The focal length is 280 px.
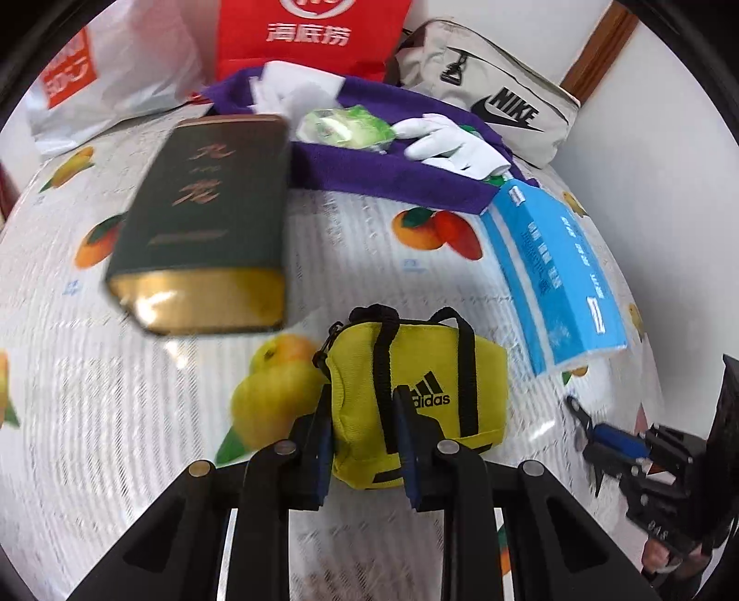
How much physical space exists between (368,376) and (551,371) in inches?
5.82

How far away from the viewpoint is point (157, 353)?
0.396 feet

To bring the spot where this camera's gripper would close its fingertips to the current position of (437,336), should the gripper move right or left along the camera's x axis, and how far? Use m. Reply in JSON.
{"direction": "right", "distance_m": 0.035}

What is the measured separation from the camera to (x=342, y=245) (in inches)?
7.15

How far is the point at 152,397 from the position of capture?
11.1 cm

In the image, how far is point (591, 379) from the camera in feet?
0.662

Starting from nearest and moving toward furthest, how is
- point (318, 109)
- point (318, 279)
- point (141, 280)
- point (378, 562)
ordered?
1. point (141, 280)
2. point (378, 562)
3. point (318, 279)
4. point (318, 109)

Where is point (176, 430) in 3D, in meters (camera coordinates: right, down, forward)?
(-0.092, 0.053, 0.109)

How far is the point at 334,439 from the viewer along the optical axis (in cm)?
9.7

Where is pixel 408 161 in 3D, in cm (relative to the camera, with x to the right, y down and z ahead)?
(3.2, -12.0, 18.7)

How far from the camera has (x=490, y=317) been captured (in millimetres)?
193

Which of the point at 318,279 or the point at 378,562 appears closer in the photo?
the point at 378,562

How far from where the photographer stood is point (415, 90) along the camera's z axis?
309 millimetres

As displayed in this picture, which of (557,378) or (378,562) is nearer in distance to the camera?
(378,562)

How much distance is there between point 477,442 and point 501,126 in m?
0.439

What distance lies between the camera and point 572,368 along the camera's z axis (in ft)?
0.599

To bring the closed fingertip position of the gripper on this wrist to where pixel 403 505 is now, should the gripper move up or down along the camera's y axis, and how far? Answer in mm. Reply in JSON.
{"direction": "down", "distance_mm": 59}

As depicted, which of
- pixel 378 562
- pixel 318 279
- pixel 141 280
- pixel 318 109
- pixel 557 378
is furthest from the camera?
pixel 318 109

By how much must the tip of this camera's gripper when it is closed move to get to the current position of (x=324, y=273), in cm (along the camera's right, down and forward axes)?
(-2.4, -6.4, 3.9)

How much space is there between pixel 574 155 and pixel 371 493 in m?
0.789

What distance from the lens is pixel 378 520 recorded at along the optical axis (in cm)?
11.7

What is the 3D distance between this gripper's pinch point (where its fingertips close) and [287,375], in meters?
0.040

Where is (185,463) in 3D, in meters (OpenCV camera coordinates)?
(-0.086, 0.067, 0.103)

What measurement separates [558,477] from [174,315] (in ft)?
0.862

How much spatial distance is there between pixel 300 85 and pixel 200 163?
18.2 cm

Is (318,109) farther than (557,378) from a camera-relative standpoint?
Yes

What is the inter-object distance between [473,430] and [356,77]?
39.0 centimetres
